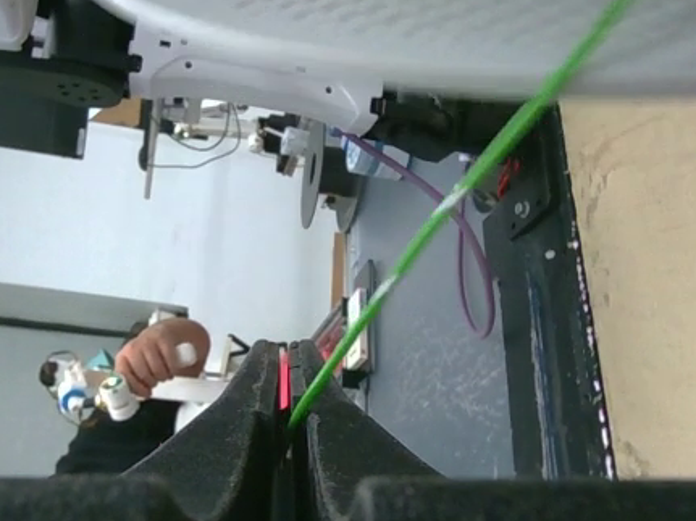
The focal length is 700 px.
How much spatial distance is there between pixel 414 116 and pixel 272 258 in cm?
256.2

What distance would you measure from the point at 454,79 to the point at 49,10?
19.54 inches

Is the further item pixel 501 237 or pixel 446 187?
pixel 446 187

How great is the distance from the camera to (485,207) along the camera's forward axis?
0.683 m

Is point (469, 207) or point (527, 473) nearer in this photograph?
point (527, 473)

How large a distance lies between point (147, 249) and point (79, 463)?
1915 millimetres

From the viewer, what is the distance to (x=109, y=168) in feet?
10.010

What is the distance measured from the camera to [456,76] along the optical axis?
8.7 cm

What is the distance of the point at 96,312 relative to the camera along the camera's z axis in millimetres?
2903

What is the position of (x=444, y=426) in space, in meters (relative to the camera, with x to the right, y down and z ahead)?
(0.094, 0.165, 0.700)

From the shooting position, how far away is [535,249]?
0.590 m

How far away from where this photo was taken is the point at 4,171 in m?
2.903

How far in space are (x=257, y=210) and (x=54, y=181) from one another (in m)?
0.897

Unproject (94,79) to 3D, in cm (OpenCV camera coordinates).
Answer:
(-18.6, -13.2, 50.1)

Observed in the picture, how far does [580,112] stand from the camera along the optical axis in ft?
1.855

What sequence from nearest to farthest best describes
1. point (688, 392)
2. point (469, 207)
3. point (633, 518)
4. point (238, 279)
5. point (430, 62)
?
point (633, 518) → point (430, 62) → point (688, 392) → point (469, 207) → point (238, 279)

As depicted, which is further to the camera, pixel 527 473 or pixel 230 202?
pixel 230 202

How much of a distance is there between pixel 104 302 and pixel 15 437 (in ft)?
2.145

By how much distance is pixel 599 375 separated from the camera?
494 mm

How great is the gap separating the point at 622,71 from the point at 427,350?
69.8 cm

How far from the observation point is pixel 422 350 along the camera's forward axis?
2.576ft

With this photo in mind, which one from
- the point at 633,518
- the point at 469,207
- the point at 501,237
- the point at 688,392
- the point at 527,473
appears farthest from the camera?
the point at 469,207

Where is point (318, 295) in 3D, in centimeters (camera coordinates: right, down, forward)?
(-13.5, 15.7, 309.2)
